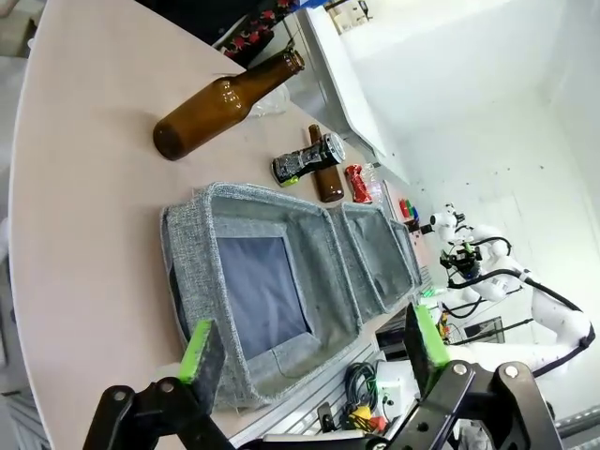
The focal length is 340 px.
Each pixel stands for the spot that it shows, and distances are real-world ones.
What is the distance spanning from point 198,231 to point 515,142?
3.916 meters

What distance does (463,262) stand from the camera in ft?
3.571

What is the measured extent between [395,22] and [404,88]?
0.786m

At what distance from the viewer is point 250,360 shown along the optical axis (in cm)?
38.9

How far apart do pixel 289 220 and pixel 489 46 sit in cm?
264.5

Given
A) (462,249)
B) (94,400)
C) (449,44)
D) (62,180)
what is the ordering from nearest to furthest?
(94,400) → (62,180) → (462,249) → (449,44)

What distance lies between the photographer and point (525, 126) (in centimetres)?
310.1

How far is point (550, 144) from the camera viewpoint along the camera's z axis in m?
2.957

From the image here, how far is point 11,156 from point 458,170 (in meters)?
3.904

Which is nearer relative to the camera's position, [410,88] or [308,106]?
[308,106]

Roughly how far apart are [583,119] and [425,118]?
173.8 cm

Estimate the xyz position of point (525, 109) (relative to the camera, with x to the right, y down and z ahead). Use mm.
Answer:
(2538, -1367, 3082)

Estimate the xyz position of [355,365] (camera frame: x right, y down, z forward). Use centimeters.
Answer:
(15.9, 38.9, 92.1)

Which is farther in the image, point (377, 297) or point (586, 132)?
point (586, 132)

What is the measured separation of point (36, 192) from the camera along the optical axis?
0.225 metres

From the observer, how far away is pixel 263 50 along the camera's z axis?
7.732ft

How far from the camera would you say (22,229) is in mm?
206

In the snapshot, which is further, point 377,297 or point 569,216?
point 569,216

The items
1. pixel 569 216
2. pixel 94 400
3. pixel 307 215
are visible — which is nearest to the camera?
pixel 94 400

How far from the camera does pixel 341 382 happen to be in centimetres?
85.2

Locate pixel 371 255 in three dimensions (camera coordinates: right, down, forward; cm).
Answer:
(17.9, 6.3, 84.5)

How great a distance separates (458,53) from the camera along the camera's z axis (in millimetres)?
2227

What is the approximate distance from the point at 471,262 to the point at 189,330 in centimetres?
103.1
